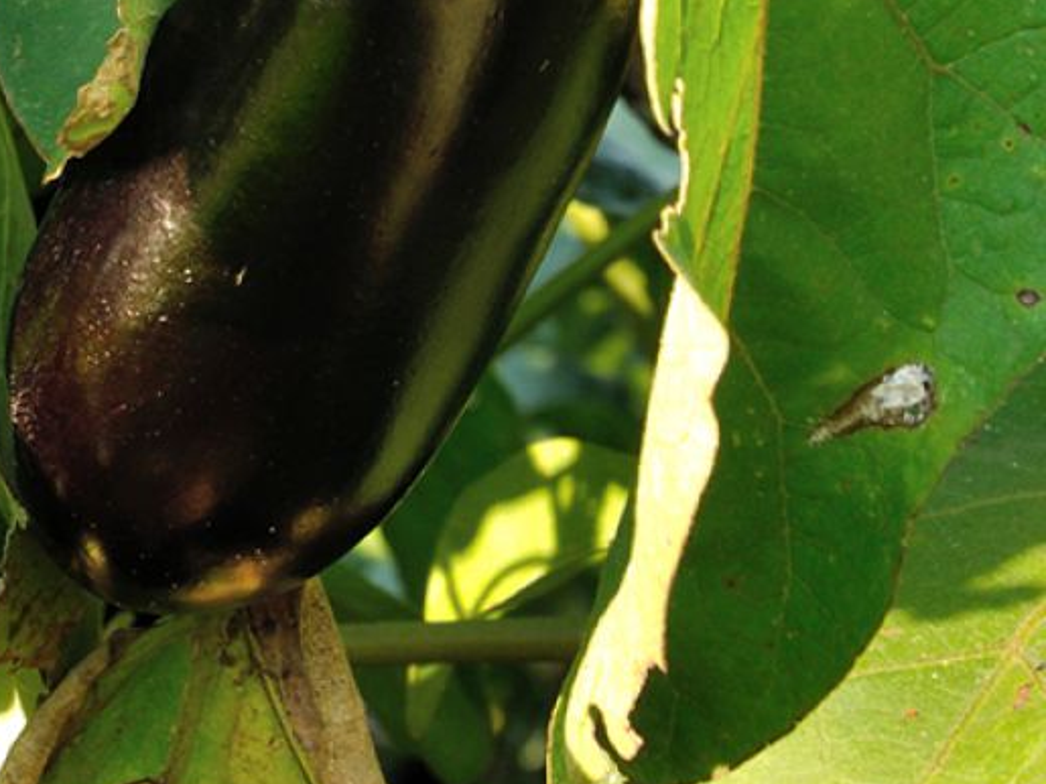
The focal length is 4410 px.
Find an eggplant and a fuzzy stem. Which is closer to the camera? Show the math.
Eggplant: pixel (364, 23), depth ≈ 57.1 cm
Fuzzy stem: pixel (464, 642), depth ≈ 69.8 cm
Comparison: 57.1 < 69.8
Closer: eggplant
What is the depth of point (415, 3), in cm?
57.0
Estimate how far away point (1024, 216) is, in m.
0.584
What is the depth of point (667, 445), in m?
0.531
